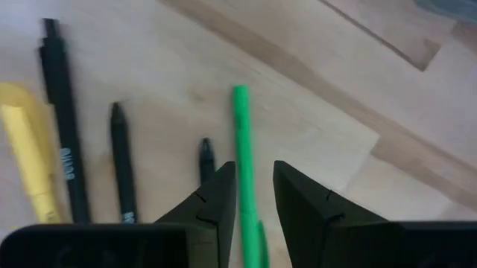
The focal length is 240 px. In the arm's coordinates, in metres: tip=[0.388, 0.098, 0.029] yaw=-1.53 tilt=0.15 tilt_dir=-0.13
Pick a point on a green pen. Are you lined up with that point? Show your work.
Green pen: pixel (242, 141)
Going straight down, the gripper lands at: (252, 151)
Gap right in the image ≈ -0.006 m
Gap up in the image ≈ 0.006 m
Image right, in the arm's axes = (cos(yaw), sin(yaw)) = (cos(-1.53), sin(-1.53)) = (0.041, -0.999)
Image up, in the arm's axes = (-sin(yaw), cos(yaw)) = (0.999, 0.041)
Move = gap right * image right + gap up * image up = -0.006 * (0.041, -0.999) + 0.006 * (0.999, 0.041) = (0.006, 0.006) m
Target = tip + move = (0.388, 0.098) + (0.006, 0.006) = (0.394, 0.104) m
Length of the move = sqrt(0.006^2 + 0.006^2) = 0.008 m
Lined up (within 0.02 m)? 0.008 < 0.02, so yes
